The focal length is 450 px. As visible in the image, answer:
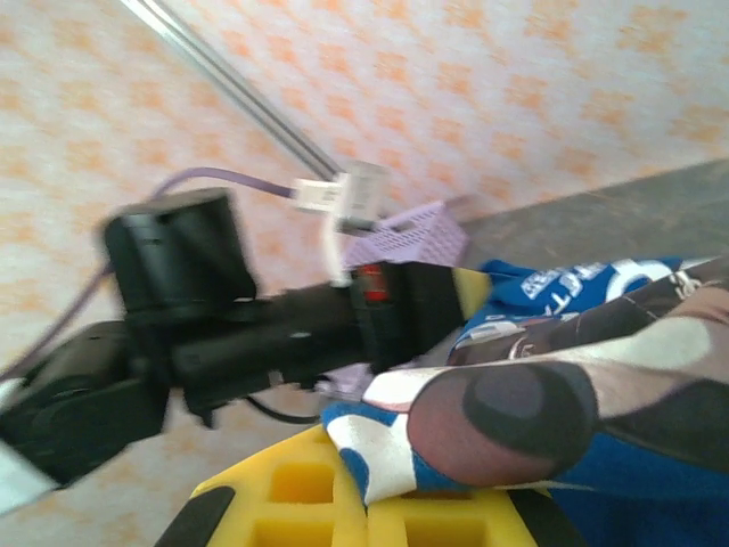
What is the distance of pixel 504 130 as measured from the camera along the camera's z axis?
1.998ft

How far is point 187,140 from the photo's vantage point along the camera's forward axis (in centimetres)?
75.3

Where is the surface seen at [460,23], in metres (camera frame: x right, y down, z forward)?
(0.106, -0.286, 0.512)

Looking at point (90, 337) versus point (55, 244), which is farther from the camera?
point (55, 244)

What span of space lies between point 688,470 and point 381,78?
2.158 ft

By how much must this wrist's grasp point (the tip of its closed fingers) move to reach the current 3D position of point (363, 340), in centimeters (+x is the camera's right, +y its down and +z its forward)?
(-0.3, 0.6, 17.0)

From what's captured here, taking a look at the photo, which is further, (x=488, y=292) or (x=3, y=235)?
(x=3, y=235)

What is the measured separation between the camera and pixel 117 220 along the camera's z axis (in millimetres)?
220

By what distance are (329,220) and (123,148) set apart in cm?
58.3

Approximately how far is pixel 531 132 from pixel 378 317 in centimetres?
45.3

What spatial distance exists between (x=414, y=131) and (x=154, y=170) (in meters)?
0.423

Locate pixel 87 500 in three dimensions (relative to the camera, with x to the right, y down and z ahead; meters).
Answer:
(-0.400, 0.328, 0.626)

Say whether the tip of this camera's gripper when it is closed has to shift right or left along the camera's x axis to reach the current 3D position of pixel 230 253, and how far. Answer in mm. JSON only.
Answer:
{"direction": "left", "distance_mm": 74}

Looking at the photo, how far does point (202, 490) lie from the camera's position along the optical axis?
0.064 meters

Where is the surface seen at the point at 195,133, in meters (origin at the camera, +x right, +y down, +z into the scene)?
(-0.298, -0.233, 0.761)

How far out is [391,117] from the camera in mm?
696

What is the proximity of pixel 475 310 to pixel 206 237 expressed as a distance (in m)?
0.167

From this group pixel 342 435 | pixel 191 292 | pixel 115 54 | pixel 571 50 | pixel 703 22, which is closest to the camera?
pixel 342 435

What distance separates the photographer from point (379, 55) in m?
0.604

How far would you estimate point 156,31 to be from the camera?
734 mm

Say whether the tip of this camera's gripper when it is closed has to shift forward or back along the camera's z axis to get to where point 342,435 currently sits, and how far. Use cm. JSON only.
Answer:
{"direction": "back", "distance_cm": 2.4}

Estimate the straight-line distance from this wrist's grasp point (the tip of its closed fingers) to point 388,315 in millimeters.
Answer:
157

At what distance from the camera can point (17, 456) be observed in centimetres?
22.2

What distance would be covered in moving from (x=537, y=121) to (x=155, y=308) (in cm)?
51.7

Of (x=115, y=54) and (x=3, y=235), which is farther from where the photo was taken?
(x=115, y=54)

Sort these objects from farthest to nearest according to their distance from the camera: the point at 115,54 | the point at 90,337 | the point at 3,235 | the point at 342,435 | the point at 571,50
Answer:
1. the point at 115,54
2. the point at 3,235
3. the point at 571,50
4. the point at 90,337
5. the point at 342,435

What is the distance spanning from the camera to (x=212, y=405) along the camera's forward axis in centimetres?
25.3
